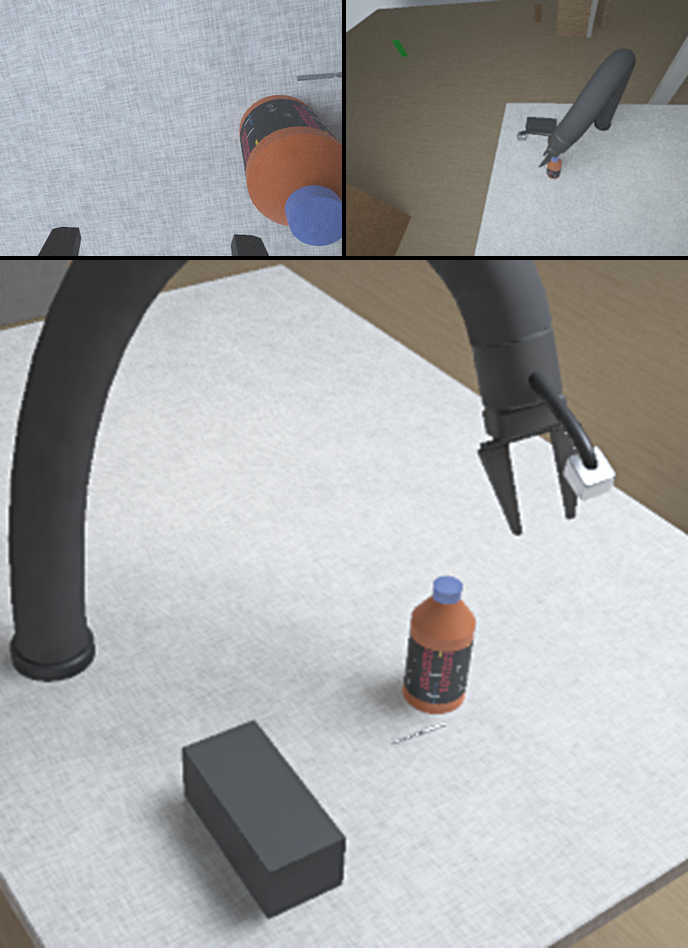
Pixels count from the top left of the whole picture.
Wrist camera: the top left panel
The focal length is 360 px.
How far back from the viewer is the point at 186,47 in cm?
31.9

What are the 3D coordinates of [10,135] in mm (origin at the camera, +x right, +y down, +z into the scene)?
(-170, 8, 370)

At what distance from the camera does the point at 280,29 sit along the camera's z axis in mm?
305

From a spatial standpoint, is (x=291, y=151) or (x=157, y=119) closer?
(x=291, y=151)

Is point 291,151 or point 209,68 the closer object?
point 291,151

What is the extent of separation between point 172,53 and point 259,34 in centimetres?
7.5

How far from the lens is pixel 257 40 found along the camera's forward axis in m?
0.310

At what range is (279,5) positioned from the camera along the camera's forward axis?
29.9 cm

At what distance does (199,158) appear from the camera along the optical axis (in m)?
0.352

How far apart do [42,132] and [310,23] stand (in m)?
0.270

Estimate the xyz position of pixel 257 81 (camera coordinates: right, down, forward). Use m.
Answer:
(0.076, -0.041, 0.321)

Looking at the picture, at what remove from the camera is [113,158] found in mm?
364

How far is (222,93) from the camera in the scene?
328 mm

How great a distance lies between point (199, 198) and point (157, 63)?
14.2 centimetres

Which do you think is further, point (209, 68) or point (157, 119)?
point (157, 119)

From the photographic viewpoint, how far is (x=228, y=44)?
1.030 feet

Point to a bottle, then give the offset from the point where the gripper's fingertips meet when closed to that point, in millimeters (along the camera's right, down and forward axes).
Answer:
[297, 169], offset (78, -10, 99)

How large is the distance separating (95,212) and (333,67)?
0.273m
